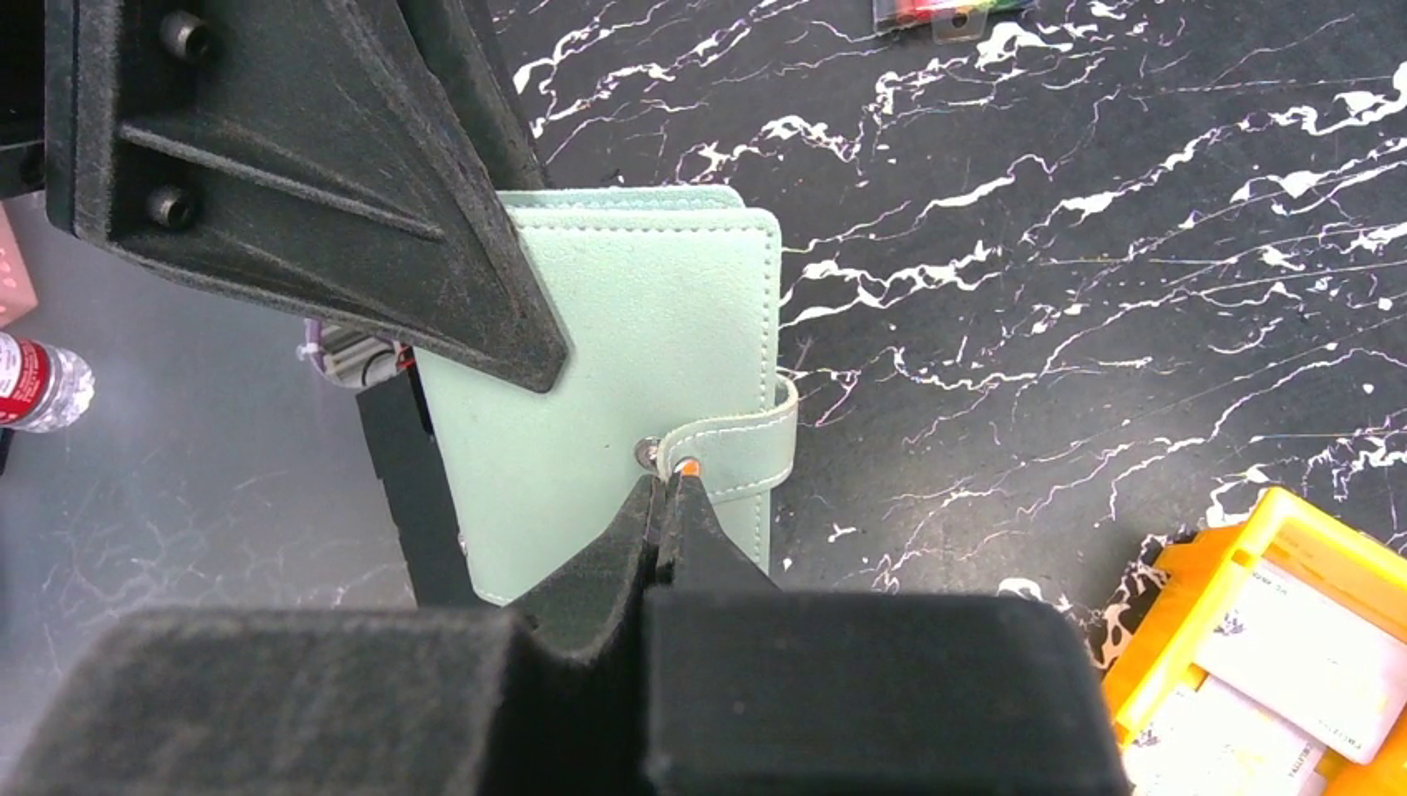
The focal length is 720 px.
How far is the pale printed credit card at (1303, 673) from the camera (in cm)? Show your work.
Physical size ~ 5.7 cm
Endpoints: (1279, 714), (1343, 609)
Apparent size = sqrt((1343 - 1279)**2 + (714 - 609)**2) = 123 px
Distance from the camera = focal length * physical size / apparent size = 720 * 5.7 / 123 = 33.4 cm
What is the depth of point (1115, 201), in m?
0.42
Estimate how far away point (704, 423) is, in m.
0.15
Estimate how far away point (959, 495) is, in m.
0.40
